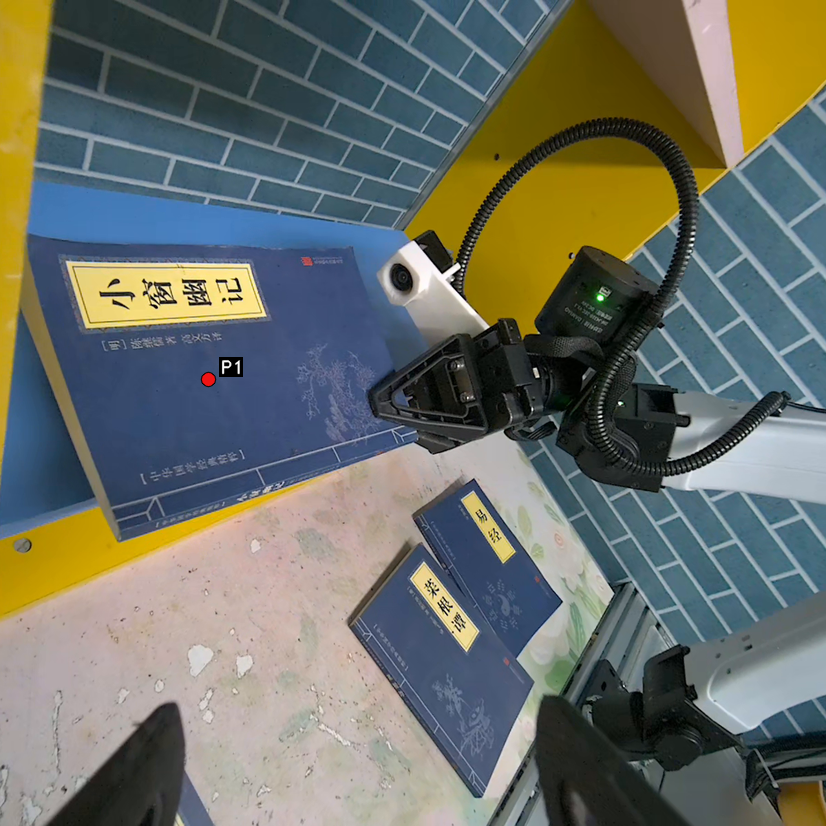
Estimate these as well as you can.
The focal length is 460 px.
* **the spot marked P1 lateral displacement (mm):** left: 69
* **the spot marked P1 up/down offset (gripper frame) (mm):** up: 17
